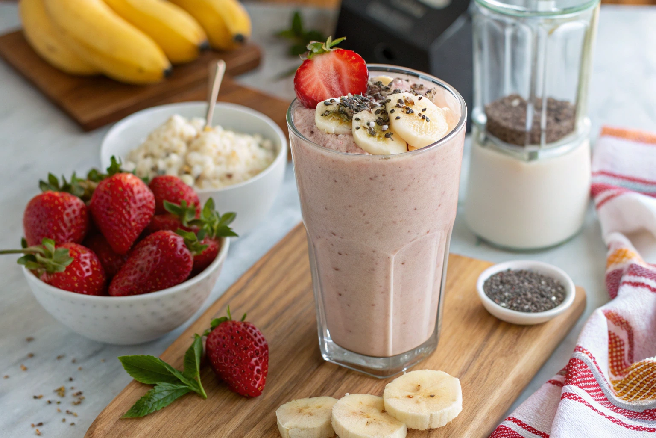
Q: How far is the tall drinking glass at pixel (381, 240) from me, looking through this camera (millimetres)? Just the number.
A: 490
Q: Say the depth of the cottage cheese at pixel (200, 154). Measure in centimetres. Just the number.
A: 63.7
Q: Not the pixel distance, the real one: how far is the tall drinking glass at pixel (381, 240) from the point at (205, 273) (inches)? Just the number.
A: 4.6
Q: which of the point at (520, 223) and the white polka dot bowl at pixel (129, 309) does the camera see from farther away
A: point at (520, 223)
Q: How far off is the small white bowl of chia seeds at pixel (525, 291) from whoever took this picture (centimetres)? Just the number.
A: 57.2
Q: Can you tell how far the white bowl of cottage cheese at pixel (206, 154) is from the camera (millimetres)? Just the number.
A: 637
